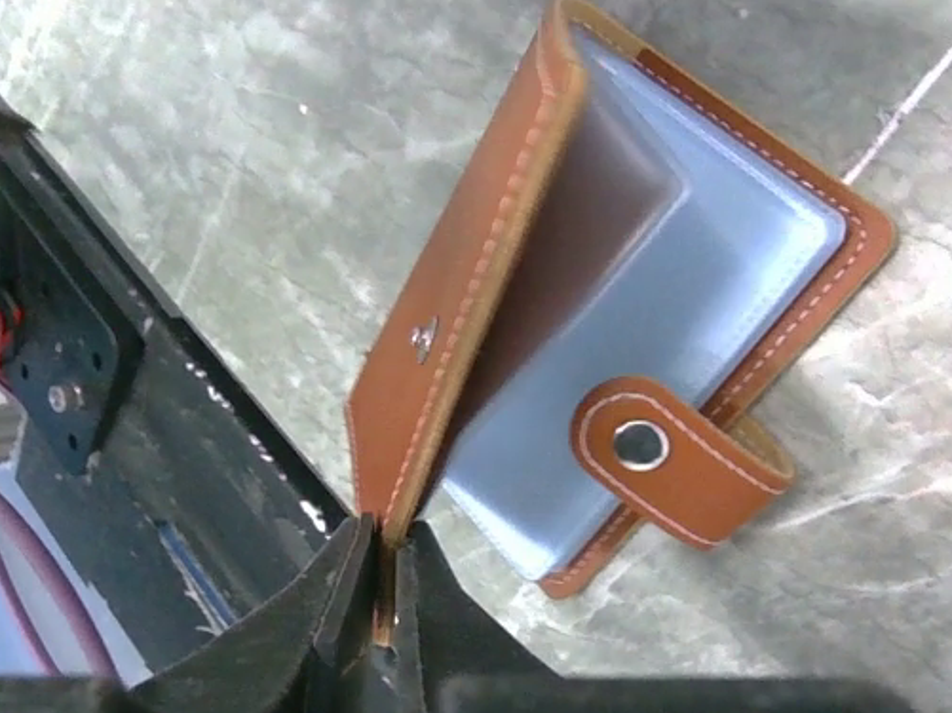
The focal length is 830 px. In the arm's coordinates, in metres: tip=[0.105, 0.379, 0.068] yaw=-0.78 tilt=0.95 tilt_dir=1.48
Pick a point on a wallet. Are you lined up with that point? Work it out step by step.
Wallet: at (660, 263)
Where the gripper would land if it went straight down: (502, 492)
Gap right in the image ≈ 0.033 m
Gap up in the image ≈ 0.048 m
Image right, in the arm's axes = (cos(yaw), sin(yaw)) = (cos(-0.78), sin(-0.78)) = (0.711, -0.703)
Image up, in the arm's axes = (-sin(yaw), cos(yaw)) = (0.703, 0.711)
Move = gap right × image right + gap up × image up = 0.033 × (0.711, -0.703) + 0.048 × (0.703, 0.711) = (0.057, 0.011) m
New position = tip + move = (0.105, 0.379) + (0.057, 0.011) = (0.162, 0.390) m
Length of the move = √(0.057² + 0.011²) = 0.058 m
Lined up (within 0.02 m)? 0.058 ≥ 0.02, so no
